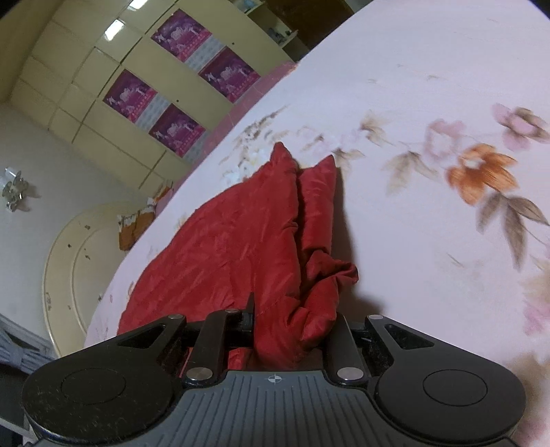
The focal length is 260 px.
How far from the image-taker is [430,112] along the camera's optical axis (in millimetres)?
197

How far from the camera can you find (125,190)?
2254 millimetres

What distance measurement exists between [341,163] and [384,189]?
71 millimetres

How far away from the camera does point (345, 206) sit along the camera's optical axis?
0.735 feet

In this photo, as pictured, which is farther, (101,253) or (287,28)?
(287,28)

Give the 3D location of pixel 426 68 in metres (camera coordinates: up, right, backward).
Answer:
(0.212, 0.188, -0.229)

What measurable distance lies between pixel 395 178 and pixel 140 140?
261.7cm

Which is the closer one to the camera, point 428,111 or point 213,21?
point 428,111

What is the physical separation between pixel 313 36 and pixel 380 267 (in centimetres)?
317.6

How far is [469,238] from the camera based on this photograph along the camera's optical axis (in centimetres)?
13.0

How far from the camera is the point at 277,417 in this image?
0.049m

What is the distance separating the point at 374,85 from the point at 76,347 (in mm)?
1586

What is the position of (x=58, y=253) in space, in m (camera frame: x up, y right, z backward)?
(-0.104, -1.402, -1.231)

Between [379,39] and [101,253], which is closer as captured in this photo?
[379,39]

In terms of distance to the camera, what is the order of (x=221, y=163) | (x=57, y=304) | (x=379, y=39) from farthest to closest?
(x=57, y=304) → (x=221, y=163) → (x=379, y=39)

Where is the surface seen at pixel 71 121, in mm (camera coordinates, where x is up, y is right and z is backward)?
(1156, -2032, -1763)

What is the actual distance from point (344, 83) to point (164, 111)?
2304 mm

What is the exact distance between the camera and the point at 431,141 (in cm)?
18.3

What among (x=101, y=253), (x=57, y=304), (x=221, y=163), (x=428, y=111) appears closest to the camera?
(x=428, y=111)

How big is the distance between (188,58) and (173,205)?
203.4cm

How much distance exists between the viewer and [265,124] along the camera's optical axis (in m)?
0.483

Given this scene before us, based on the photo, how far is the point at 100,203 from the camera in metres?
1.872

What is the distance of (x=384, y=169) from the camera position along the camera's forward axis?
21.0 cm
